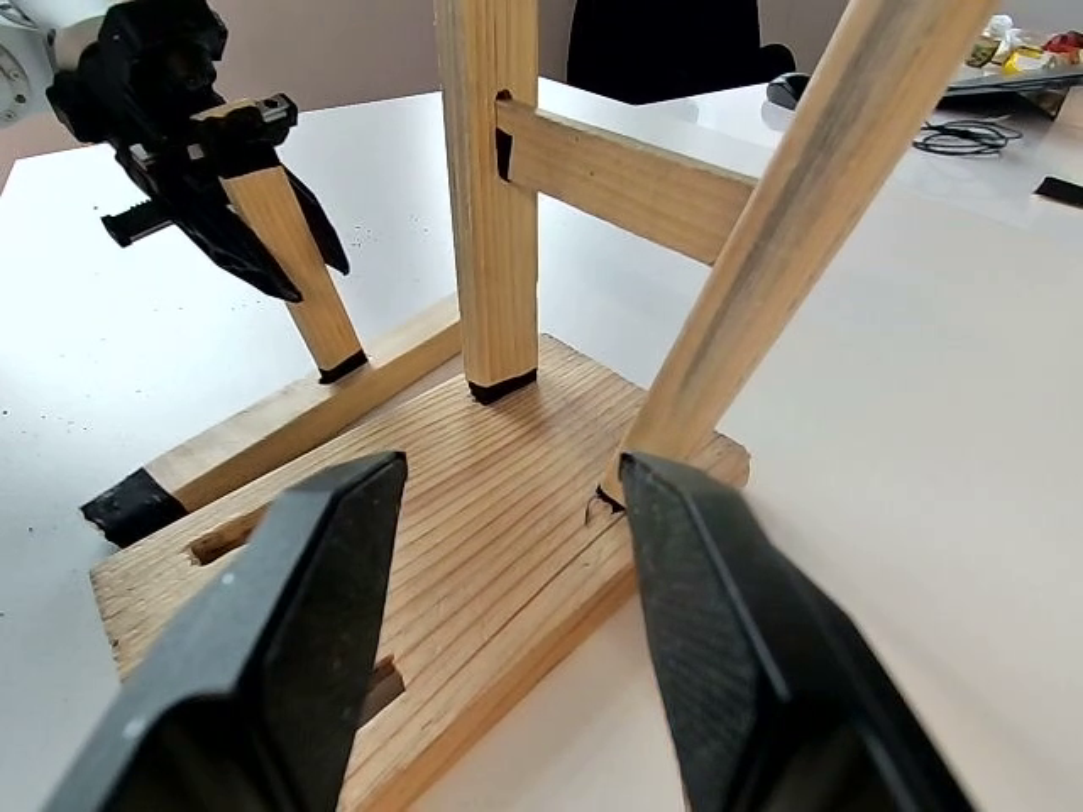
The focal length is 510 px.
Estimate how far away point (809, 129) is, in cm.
11.0
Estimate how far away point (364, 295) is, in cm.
36.3
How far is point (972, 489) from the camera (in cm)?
22.8
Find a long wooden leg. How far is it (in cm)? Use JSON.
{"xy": [892, 54], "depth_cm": 9.6}
